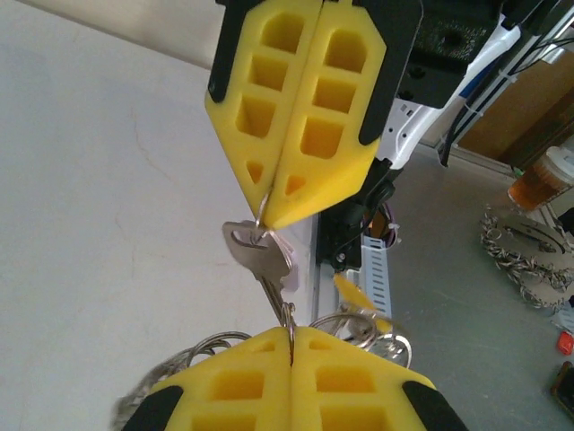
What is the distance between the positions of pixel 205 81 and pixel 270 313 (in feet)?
1.583

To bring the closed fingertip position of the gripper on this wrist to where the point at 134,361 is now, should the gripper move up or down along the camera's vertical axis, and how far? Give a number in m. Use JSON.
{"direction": "down", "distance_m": 0.117}

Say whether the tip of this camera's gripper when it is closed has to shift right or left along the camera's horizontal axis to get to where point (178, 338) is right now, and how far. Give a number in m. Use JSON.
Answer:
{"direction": "left", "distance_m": 0.123}

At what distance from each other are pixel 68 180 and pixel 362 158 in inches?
19.15

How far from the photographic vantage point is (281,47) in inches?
4.08

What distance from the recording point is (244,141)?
0.099 meters

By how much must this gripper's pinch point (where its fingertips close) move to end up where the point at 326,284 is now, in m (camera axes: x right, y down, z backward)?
(0.053, 0.063, -0.404)

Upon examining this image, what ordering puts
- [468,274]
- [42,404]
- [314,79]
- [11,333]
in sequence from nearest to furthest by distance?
1. [314,79]
2. [42,404]
3. [11,333]
4. [468,274]

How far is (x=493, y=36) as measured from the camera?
362mm

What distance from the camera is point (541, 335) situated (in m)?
0.567

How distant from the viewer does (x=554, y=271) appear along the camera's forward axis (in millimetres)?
618

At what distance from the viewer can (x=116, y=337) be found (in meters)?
0.373

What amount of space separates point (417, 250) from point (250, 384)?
573mm

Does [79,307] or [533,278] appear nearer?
[79,307]

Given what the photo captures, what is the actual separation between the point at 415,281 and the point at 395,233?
87mm

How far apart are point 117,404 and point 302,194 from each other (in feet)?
1.141

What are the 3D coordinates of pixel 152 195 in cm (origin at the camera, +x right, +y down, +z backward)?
(-18.9, -2.8, -49.5)

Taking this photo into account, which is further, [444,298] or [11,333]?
[444,298]

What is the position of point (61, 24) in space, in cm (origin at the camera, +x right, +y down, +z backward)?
(-42.8, -36.0, -66.0)

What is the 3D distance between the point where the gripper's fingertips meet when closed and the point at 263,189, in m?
0.043

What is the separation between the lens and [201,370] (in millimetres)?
71

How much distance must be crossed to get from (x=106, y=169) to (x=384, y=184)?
388 mm

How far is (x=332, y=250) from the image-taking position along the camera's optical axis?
52.7cm

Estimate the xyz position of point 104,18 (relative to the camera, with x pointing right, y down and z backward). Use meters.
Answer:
(-0.364, -0.390, -0.693)

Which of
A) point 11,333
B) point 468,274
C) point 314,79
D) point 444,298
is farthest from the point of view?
point 468,274

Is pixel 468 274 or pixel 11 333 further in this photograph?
pixel 468 274

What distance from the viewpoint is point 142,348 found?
1.227 feet
